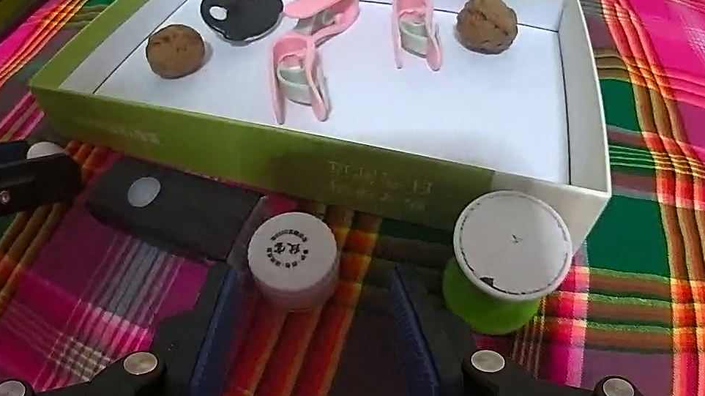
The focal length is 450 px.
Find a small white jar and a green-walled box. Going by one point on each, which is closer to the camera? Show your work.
Small white jar: pixel (294, 258), depth ≈ 12.9 cm
Green-walled box: pixel (239, 148), depth ≈ 15.5 cm
Compare the depths: 12.9 < 15.5
Closer to the camera: small white jar
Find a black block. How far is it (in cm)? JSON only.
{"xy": [173, 211], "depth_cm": 14.4}
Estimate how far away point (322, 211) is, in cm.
16.2
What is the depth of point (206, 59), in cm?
23.5
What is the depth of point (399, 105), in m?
0.193
